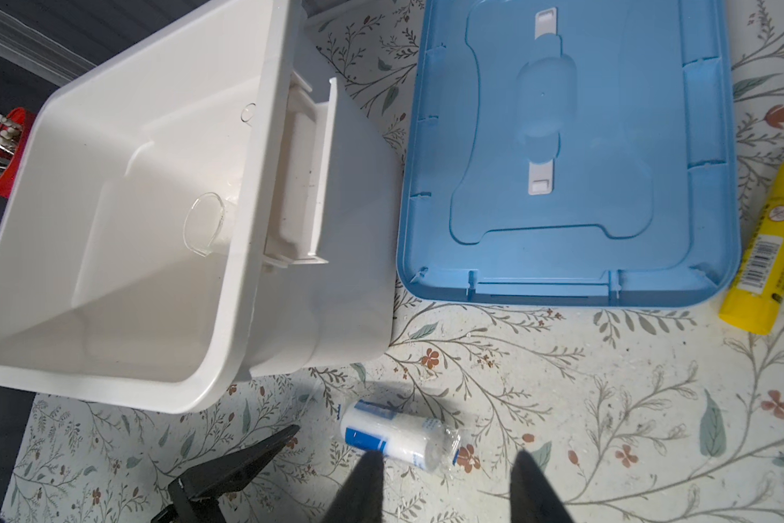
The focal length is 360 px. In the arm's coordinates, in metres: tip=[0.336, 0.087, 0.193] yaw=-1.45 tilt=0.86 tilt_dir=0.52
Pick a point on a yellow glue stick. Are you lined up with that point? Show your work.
Yellow glue stick: at (775, 246)
Going straight down, the gripper lands at: (550, 417)
Gap right in the picture ~ 0.136 m
Gap up in the picture ~ 0.088 m
Picture right, in the arm's axes = (cos(yaw), sin(yaw)) = (cos(-1.45), sin(-1.45)) = (0.121, -0.993)
Picture up, in the arm's axes = (-sin(yaw), cos(yaw)) = (0.993, 0.121)
Move = gap right * picture right + gap up * picture up = 0.136 * (0.121, -0.993) + 0.088 * (0.993, 0.121) = (0.104, -0.124) m
Target = tip + move = (0.336, 0.087) + (0.104, -0.124) = (0.440, -0.037) m
Length of the move = sqrt(0.104**2 + (-0.124)**2) = 0.162 m
Lined up (within 0.02 m)? 0.162 >= 0.02, so no
